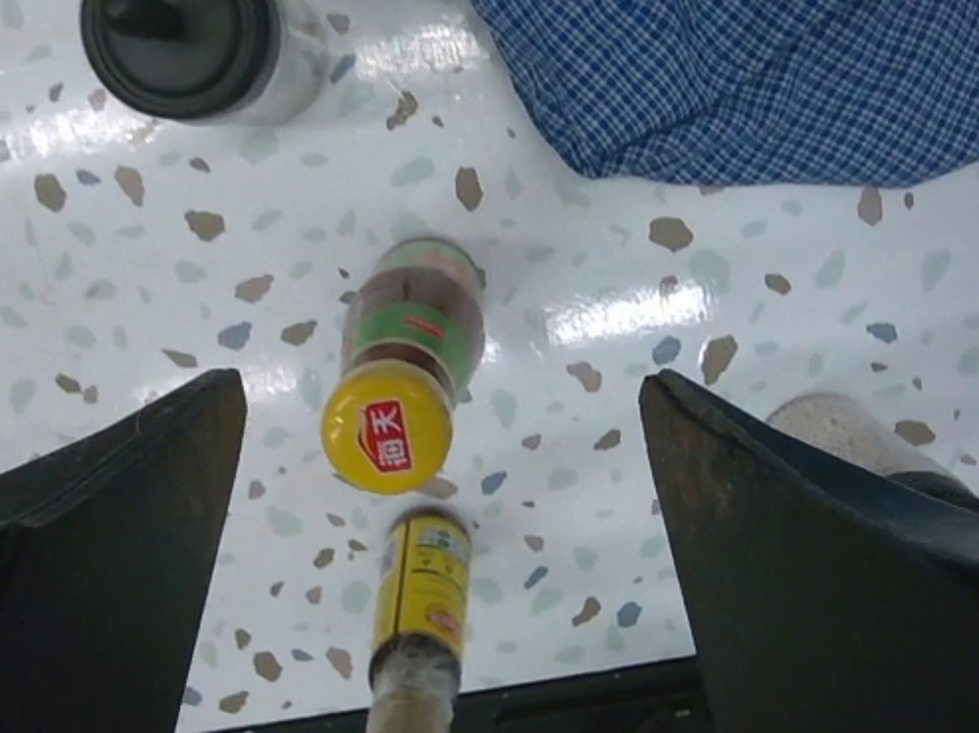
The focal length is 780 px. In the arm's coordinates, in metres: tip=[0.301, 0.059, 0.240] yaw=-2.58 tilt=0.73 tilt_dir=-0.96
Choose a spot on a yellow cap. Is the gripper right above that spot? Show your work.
Yellow cap: pixel (387, 417)
Spot straight below the gripper: (461, 283)
Offset right in the picture ≈ -0.015 m
Offset up in the picture ≈ -0.020 m
Picture right, in the arm's axes = (cos(yaw), sin(yaw)) = (cos(-2.58), sin(-2.58)) = (-0.846, -0.533)
Picture up, in the arm's axes = (-sin(yaw), cos(yaw)) = (0.533, -0.846)
Move = offset right × picture right + offset up × picture up = -0.015 × (-0.846, -0.533) + (-0.020) × (0.533, -0.846) = (0.002, 0.025) m
Target = tip + move = (0.301, 0.059) + (0.002, 0.025) = (0.303, 0.084) m
Distance to move = √(0.002² + 0.025²) = 0.025 m
Lined up (within 0.02 m)? 0.025 ≥ 0.02, so no
